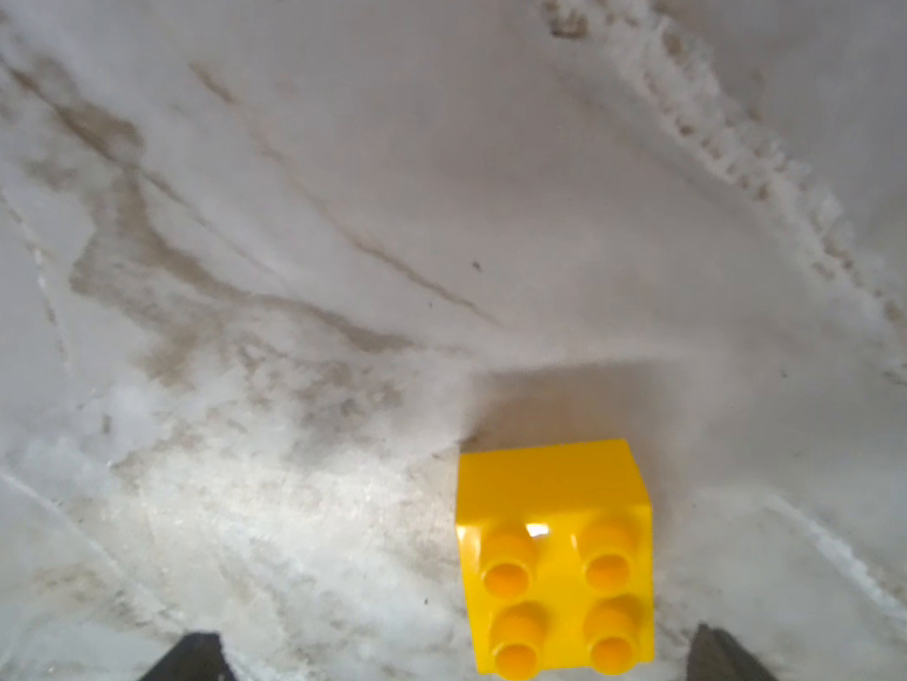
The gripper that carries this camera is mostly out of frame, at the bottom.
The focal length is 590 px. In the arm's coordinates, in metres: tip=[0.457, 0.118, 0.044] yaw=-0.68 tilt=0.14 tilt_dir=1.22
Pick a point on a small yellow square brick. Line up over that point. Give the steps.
Small yellow square brick: at (554, 560)
Spot straight below the gripper: (465, 625)
Error right in the picture ≈ 0.014 m
Error up in the picture ≈ 0.014 m
Picture right, in the arm's axes = (cos(yaw), sin(yaw)) = (cos(-0.68), sin(-0.68)) = (0.778, -0.629)
Picture up, in the arm's axes = (-sin(yaw), cos(yaw)) = (0.629, 0.778)
Move = error right · picture right + error up · picture up = 0.014 · (0.778, -0.629) + 0.014 · (0.629, 0.778) = (0.020, 0.002) m
New position = tip + move = (0.457, 0.118) + (0.020, 0.002) = (0.477, 0.120) m
Distance to move = √(0.020² + 0.002²) = 0.02010 m
Lined up to begin with (within 0.02 m)? 0.02010 ≥ 0.02, so no
